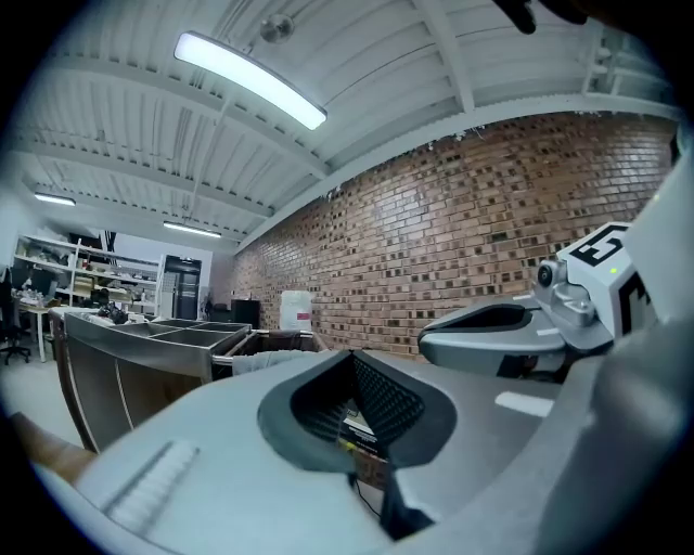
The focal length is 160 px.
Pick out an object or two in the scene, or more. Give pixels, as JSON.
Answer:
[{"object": "garment", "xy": [266, 360]}]

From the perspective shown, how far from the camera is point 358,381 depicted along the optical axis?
0.092 m

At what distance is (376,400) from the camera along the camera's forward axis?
7.5 centimetres

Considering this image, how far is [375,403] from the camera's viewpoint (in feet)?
0.249
